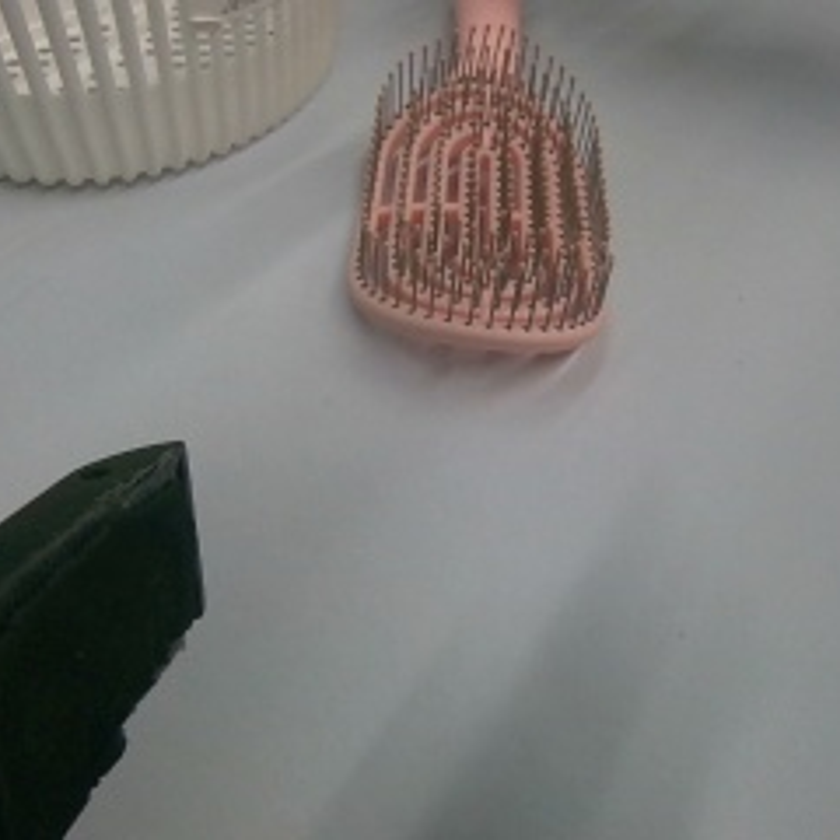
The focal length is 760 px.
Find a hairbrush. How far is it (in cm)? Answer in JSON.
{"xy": [481, 260], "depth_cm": 21.3}
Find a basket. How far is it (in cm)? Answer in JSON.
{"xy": [50, 92], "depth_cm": 19.4}
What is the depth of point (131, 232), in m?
0.21
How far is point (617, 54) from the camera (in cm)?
32.8
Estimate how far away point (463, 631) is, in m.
0.16
